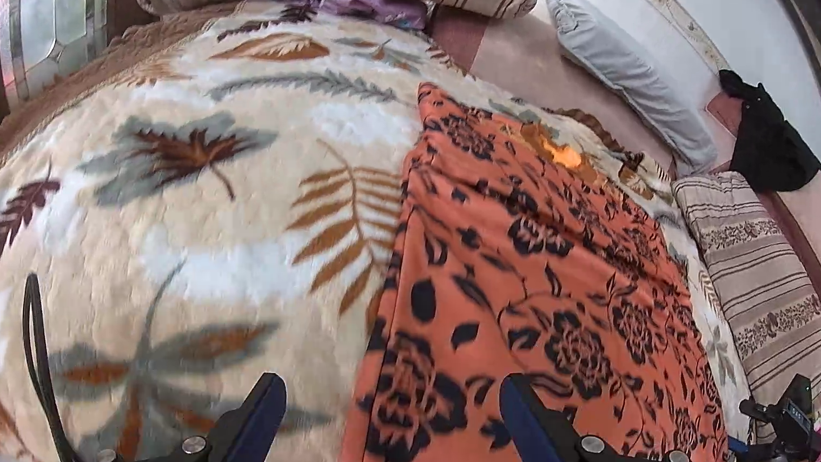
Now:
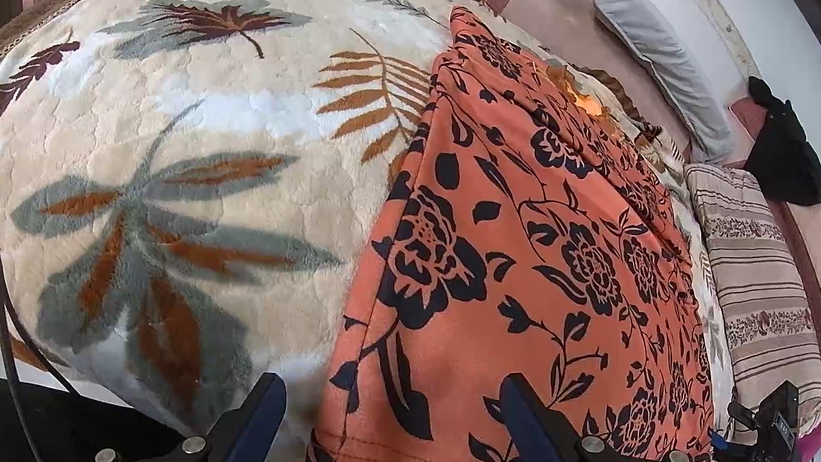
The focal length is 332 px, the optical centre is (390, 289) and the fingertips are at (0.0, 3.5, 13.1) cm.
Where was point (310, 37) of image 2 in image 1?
[278, 160]
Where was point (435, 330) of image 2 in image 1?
out of view
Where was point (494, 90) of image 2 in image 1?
[466, 184]
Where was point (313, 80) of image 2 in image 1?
[285, 221]
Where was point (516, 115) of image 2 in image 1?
[491, 208]
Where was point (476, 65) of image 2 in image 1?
[446, 157]
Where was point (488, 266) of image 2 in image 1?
[468, 392]
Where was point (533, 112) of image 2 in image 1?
[508, 197]
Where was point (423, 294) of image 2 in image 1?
[406, 438]
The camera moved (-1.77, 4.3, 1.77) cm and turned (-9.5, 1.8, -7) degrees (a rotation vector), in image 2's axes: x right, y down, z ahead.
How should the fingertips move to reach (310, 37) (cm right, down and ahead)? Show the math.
Match in image 1: (278, 160)
Lens distortion: too large to triangulate
Estimated depth ~ 18.8 cm
Right of the camera ~ -5.9 cm
Down from the camera ~ -18.6 cm
From the fingertips = (right, down, depth) - fingertips = (-5.9, -18.6, 18.8) - (0.0, 3.5, 13.1) = (-5.9, -22.1, 5.7) cm
Would closing now pinch that exact spot? no
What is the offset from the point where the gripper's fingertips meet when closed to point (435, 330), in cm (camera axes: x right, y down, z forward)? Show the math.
Match in image 1: out of view, so can't triangulate
Estimated depth ~ 13.7 cm
Right of the camera = (x - centre x) * depth / focal length = (435 - 390) * 13.7 / 332 = 1.9 cm
Down from the camera = (y - centre y) * depth / focal length = (330 - 289) * 13.7 / 332 = 1.7 cm
From the fingertips = (right, down, depth) - fingertips = (1.9, 1.7, 13.7) - (0.0, 3.5, 13.1) = (1.9, -1.8, 0.6) cm
Would closing now pinch that exact spot? maybe
